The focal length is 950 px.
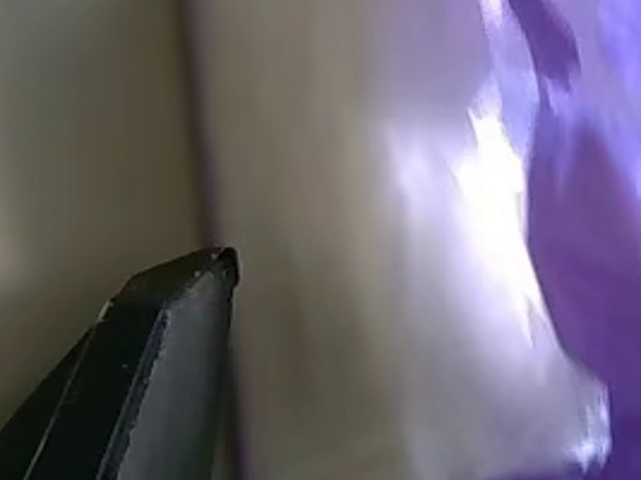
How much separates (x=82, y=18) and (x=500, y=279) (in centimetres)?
6.1

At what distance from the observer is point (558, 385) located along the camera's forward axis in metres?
0.101

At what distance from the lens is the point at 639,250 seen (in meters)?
0.108

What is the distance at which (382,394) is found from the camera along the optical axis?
0.098 metres

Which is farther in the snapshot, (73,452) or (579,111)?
(579,111)

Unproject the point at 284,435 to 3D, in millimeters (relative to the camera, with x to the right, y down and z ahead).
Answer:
(-4, 22, 109)

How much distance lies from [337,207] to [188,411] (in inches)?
1.11

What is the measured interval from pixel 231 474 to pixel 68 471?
0.050 metres

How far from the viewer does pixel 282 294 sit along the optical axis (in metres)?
0.109

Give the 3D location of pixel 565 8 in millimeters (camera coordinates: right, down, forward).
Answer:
(28, -26, 104)

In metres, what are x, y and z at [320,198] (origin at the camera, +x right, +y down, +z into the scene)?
(0.000, -0.005, 0.106)

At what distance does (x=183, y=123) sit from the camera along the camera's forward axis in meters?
0.127

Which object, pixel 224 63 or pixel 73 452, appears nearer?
pixel 73 452

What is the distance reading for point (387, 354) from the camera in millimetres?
99

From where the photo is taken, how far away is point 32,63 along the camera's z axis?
11.4 centimetres

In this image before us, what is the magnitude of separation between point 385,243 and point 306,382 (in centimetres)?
1.9

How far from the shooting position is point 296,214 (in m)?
0.108

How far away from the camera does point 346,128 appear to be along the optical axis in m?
0.103

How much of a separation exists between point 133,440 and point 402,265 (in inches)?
1.36
